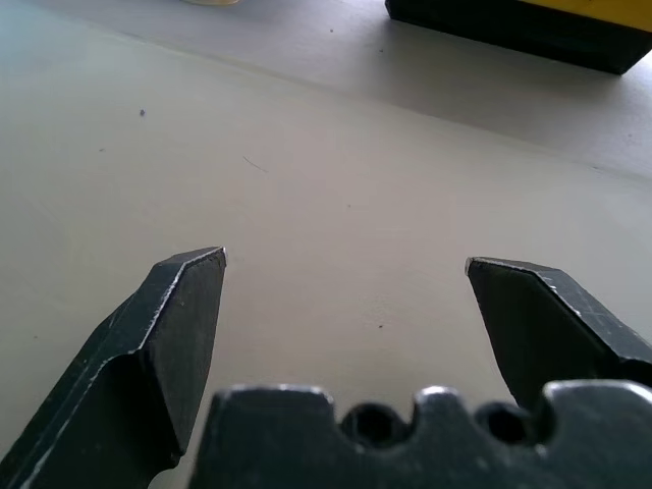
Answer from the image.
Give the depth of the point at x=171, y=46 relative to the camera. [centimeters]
about 20.5 cm
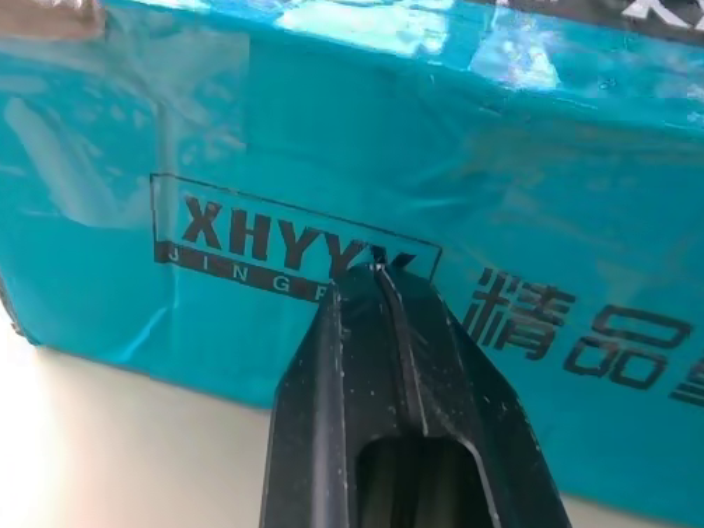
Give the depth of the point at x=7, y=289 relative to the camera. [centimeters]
about 12.1 cm
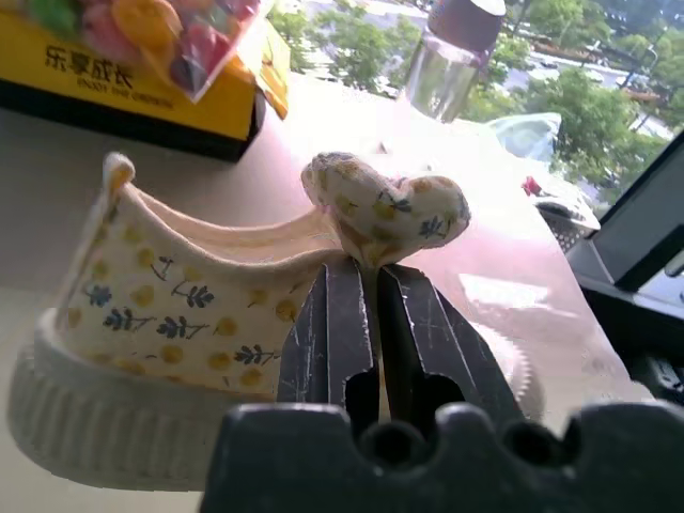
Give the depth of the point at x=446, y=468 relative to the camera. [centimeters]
about 5.3 cm
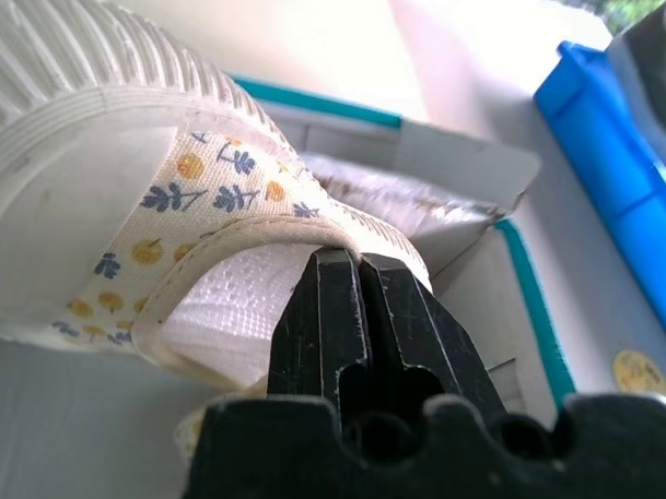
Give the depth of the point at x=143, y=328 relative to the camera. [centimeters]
about 10.6 cm
